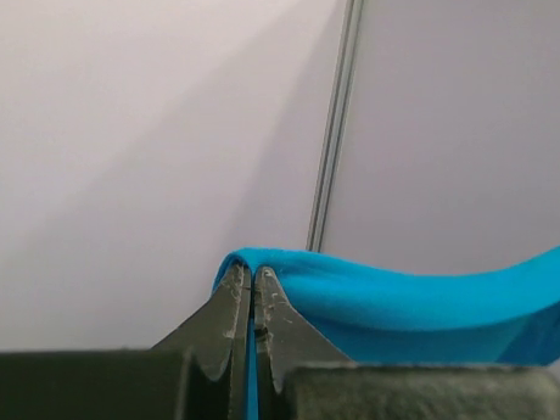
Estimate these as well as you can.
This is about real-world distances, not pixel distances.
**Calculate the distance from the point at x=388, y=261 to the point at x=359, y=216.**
12.0 cm

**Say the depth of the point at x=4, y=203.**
63.4 cm

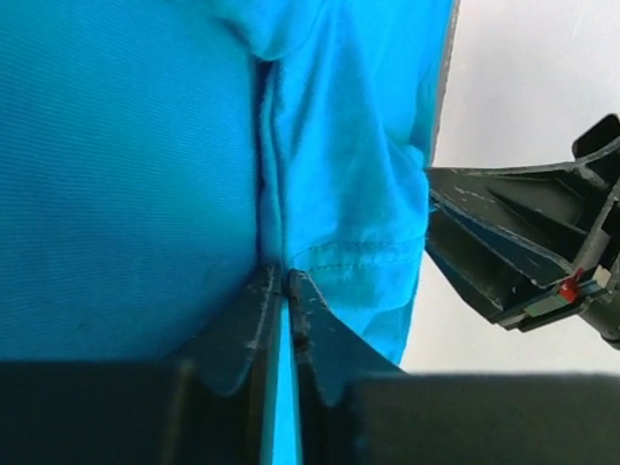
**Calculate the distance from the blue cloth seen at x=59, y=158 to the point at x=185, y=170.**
2.7 cm

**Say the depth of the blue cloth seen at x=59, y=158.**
7.0 cm

